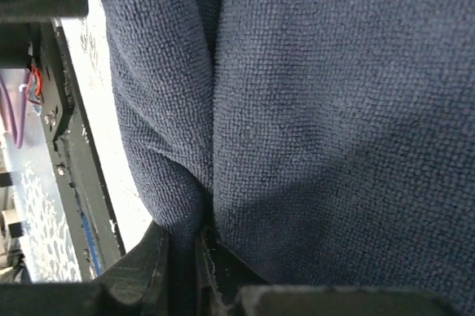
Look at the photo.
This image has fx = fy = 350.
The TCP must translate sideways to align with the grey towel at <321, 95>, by 1.3 in right.
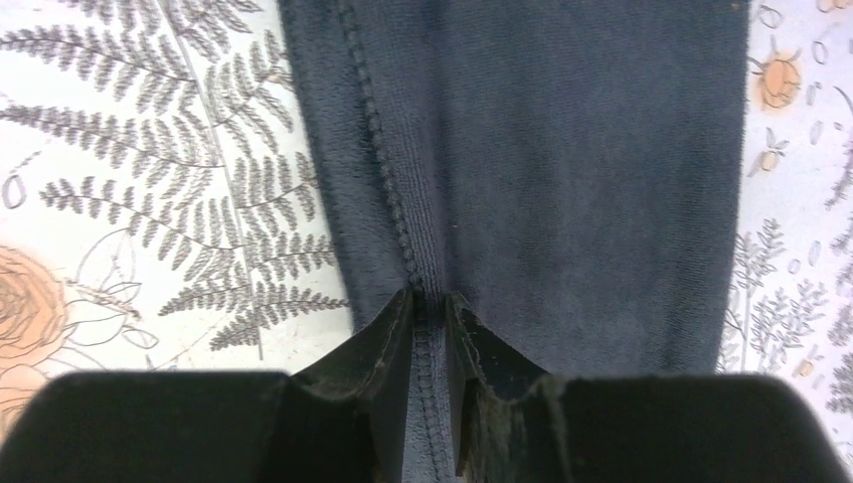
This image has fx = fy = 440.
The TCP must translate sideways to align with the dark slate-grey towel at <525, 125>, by 1.3 in right.
